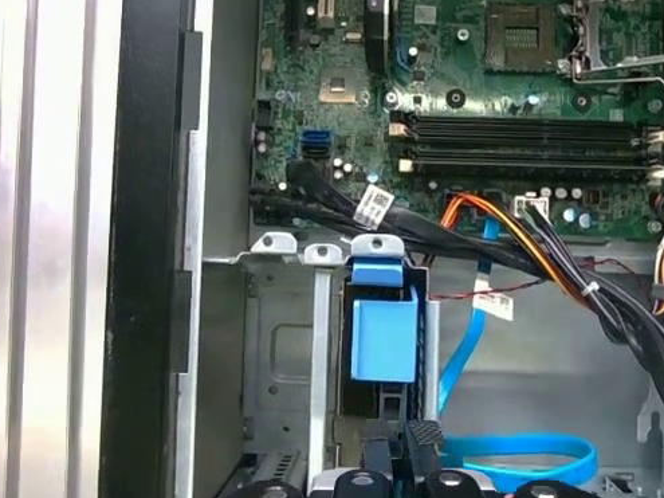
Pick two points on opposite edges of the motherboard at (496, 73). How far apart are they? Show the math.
True span ≈ 22.5 cm
Opposite edges: (258, 70), (643, 76)
Apparent span = √((643 − 258)² + (76 − 70)²) = 385 px
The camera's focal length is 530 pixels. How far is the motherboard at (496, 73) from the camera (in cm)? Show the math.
Depth = focal length × true span ÷ apparent span = 530 × 22.5 ÷ 385 = 31.0 cm
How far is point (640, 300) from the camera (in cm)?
30.8
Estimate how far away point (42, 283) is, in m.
0.341
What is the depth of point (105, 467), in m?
0.158
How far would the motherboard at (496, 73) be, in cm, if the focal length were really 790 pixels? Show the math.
Depth = focal length × true span ÷ apparent span = 790 × 22.5 ÷ 385 = 46.2 cm
